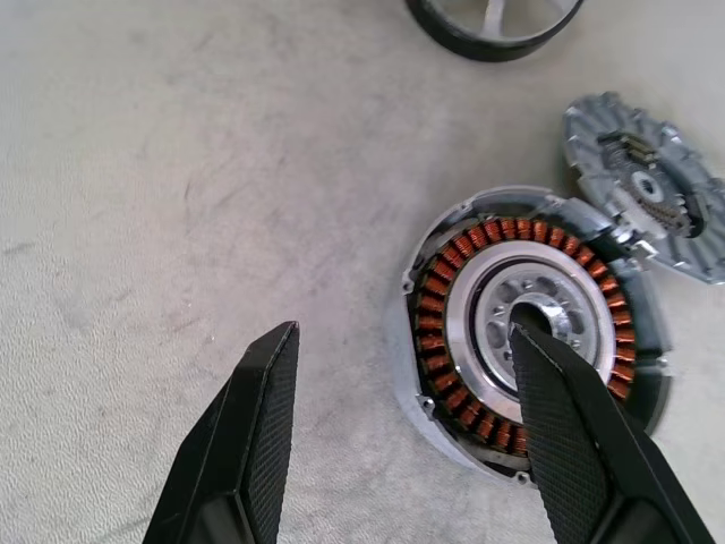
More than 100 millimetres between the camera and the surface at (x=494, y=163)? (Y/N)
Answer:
Y
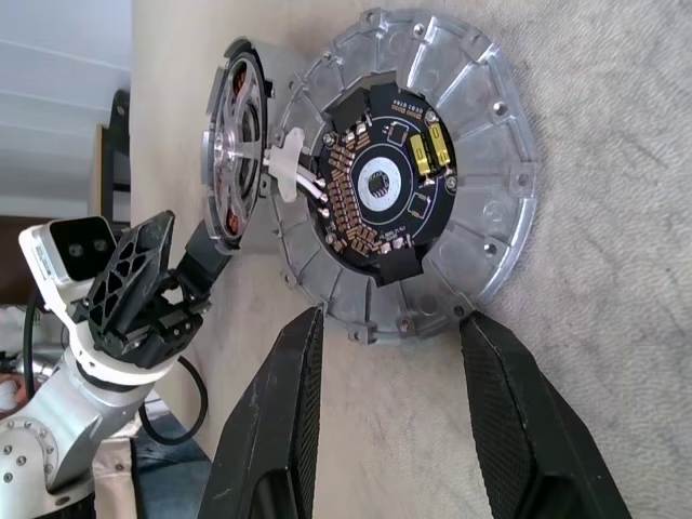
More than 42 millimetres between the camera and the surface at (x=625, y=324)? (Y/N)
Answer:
Y
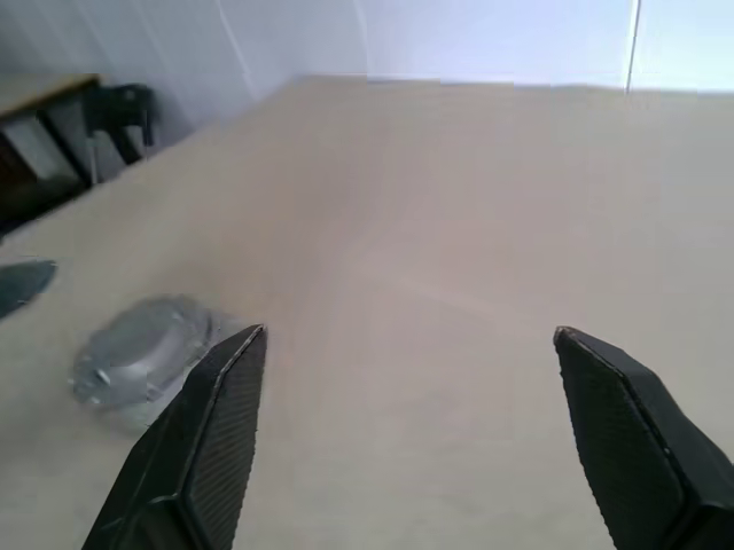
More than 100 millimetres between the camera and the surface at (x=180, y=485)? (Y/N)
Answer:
N
